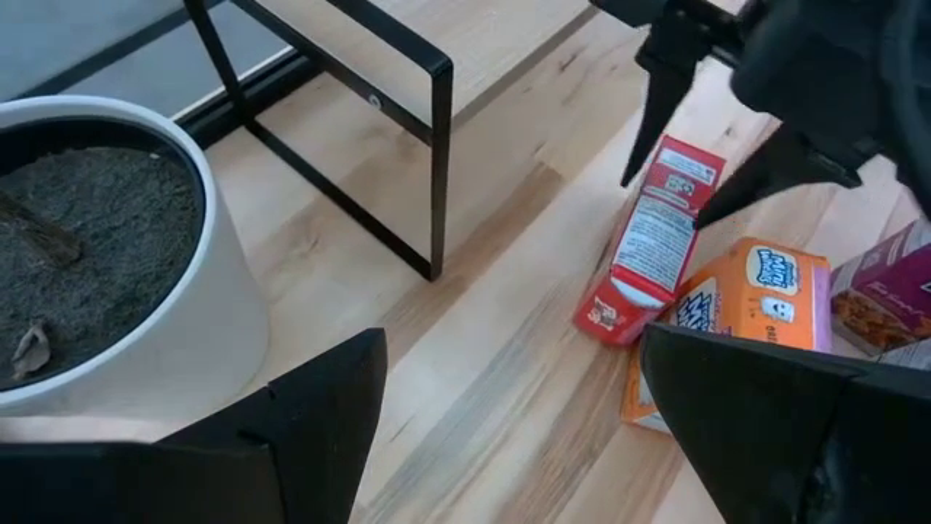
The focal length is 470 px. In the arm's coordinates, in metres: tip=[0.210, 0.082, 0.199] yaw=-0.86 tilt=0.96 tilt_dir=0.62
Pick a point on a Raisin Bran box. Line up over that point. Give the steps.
Raisin Bran box: pixel (880, 284)
Going straight down, the gripper lands at: (446, 494)
Error right in the image ≈ 0.255 m
Error up in the image ≈ 0.106 m
Image right, in the arm's axes = (cos(yaw), sin(yaw)) = (cos(-0.86), sin(-0.86)) = (0.652, -0.758)
Image up, in the arm's axes = (-sin(yaw), cos(yaw)) = (0.758, 0.652)
Move = error right × image right + error up × image up = 0.255 × (0.652, -0.758) + 0.106 × (0.758, 0.652) = (0.247, -0.124) m
Goal = tip + move = (0.210, 0.082) + (0.247, -0.124) = (0.457, -0.042) m
Distance to move = √(0.247² + (-0.124)²) = 0.276 m
Lined up before the move (within 0.02 m)? 0.276 ≥ 0.02, so no
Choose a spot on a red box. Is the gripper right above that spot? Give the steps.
Red box: pixel (632, 296)
Going straight down, the gripper lands at: (446, 494)
Error right in the image ≈ 0.091 m
Error up in the image ≈ 0.086 m
Image right, in the arm's axes = (cos(yaw), sin(yaw)) = (cos(-0.86), sin(-0.86)) = (0.652, -0.758)
Image up, in the arm's axes = (-sin(yaw), cos(yaw)) = (0.758, 0.652)
Move = error right × image right + error up × image up = 0.091 × (0.652, -0.758) + 0.086 × (0.758, 0.652) = (0.125, -0.013) m
Goal = tip + move = (0.210, 0.082) + (0.125, -0.013) = (0.335, 0.069) m
Distance to move = √(0.125² + (-0.013)²) = 0.126 m
Lined up (within 0.02 m)? 0.126 ≥ 0.02, so no
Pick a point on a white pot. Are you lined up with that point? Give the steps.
White pot: pixel (185, 358)
Going straight down, the gripper lands at: (446, 494)
Error right in the image ≈ -0.116 m
Error up in the image ≈ 0.030 m
Image right, in the arm's axes = (cos(yaw), sin(yaw)) = (cos(-0.86), sin(-0.86)) = (0.652, -0.758)
Image up, in the arm's axes = (-sin(yaw), cos(yaw)) = (0.758, 0.652)
Move = error right × image right + error up × image up = -0.116 × (0.652, -0.758) + 0.030 × (0.758, 0.652) = (-0.053, 0.107) m
Goal = tip + move = (0.210, 0.082) + (-0.053, 0.107) = (0.157, 0.189) m
Distance to move = √((-0.053)² + 0.107²) = 0.119 m
Lined up (within 0.02 m)? 0.119 ≥ 0.02, so no
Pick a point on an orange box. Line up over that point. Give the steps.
Orange box: pixel (754, 297)
Going straight down, the gripper lands at: (446, 494)
Error right in the image ≈ 0.121 m
Error up in the image ≈ 0.057 m
Image right, in the arm's axes = (cos(yaw), sin(yaw)) = (cos(-0.86), sin(-0.86)) = (0.652, -0.758)
Image up, in the arm's axes = (-sin(yaw), cos(yaw)) = (0.758, 0.652)
Move = error right × image right + error up × image up = 0.121 × (0.652, -0.758) + 0.057 × (0.758, 0.652) = (0.122, -0.055) m
Goal = tip + move = (0.210, 0.082) + (0.122, -0.055) = (0.332, 0.027) m
Distance to move = √(0.122² + (-0.055)²) = 0.134 m
Lined up before the move (within 0.02 m)? 0.134 ≥ 0.02, so no
